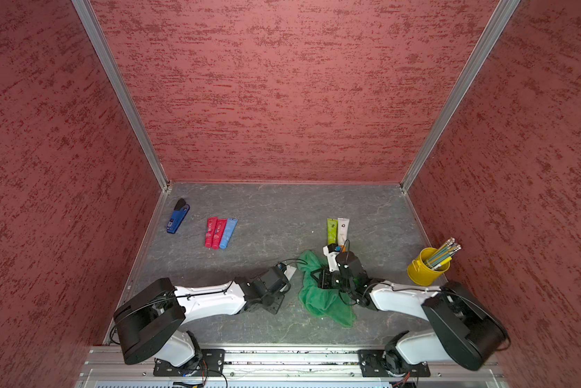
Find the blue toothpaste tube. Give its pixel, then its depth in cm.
(230, 226), 105.9 cm
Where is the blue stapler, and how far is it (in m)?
(181, 208), 1.121 m
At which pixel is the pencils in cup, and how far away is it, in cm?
(443, 255), 84.0 cm
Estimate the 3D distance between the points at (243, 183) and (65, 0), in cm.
83.2
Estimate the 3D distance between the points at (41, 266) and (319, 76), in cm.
96.3
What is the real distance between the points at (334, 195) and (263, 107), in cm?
52.0
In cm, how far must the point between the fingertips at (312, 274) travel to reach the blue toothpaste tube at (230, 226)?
38.9
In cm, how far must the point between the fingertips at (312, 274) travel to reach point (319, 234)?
19.8
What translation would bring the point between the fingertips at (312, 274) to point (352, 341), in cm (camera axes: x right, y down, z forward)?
10.9, 18.2, -11.1
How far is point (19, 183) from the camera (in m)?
0.557
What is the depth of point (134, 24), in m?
0.759
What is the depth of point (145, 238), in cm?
109.6
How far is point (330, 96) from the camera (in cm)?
92.0
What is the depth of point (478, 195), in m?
0.832
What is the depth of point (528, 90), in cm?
66.9
